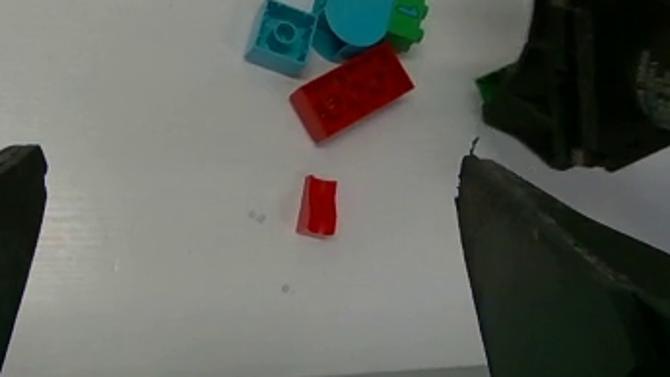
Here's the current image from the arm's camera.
1. Which direction and how far sideways to align the fingertips with the red lego at (x=366, y=82)?
A) left by 5.4 cm B) right by 5.4 cm
B) right by 5.4 cm
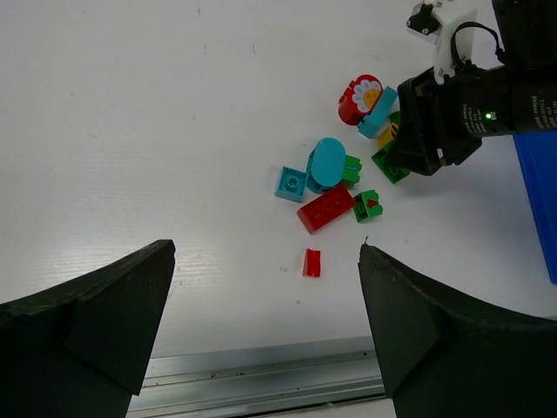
2. Which direction and how far sideways to align the fingertips with the green brick at (x=366, y=199)?
A) right by 10.8 cm B) left by 10.8 cm
A) right by 10.8 cm
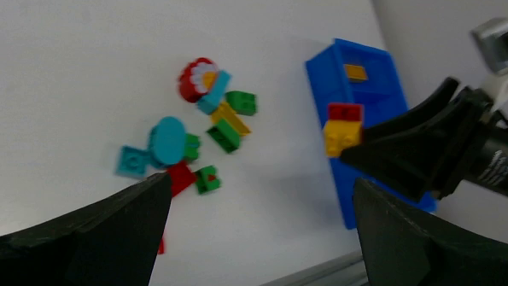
3. Which direction and how far sideways to align the fingertips with the yellow brick at (x=224, y=112)?
A) left by 6.5 cm B) right by 6.5 cm
A) left by 6.5 cm
